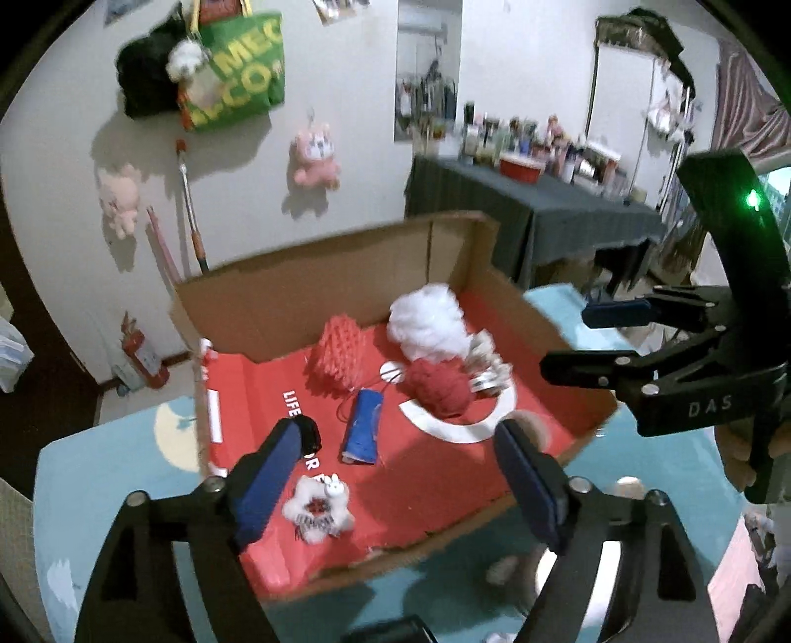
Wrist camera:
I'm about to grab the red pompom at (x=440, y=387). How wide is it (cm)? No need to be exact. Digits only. 6
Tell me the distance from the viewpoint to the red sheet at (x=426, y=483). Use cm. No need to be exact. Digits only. 25
